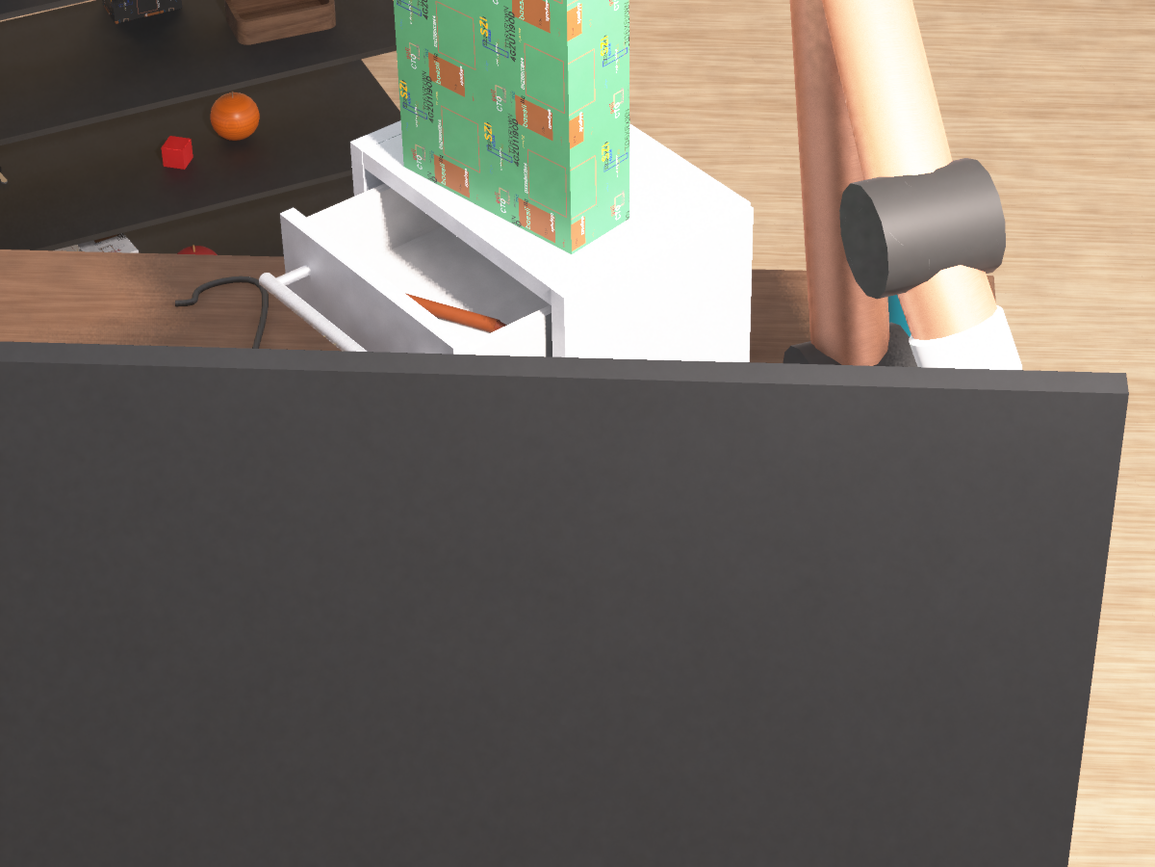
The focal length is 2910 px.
Operator: What's the range from the camera to pixel 564,335, in feet?
Robot: About 6.5 ft
Operator: whats closer to the camera pixel 1135,775 or pixel 449,21
Robot: Pixel 449,21
Operator: In terms of distance from the camera, does pixel 836,356 exceed pixel 491,561? Yes or no?
Robot: Yes
Operator: Report the depth value at pixel 996,731. Report lengths in feet.
Robot: About 6.2 ft
Operator: Tell me how far into the scene pixel 324,385 sits, measured from the camera. Report lengths in feet.
Robot: About 5.7 ft
Operator: If you measured straight from pixel 836,356 to pixel 564,335 with a ruler, what would you get, in feet?
Robot: About 1.1 ft
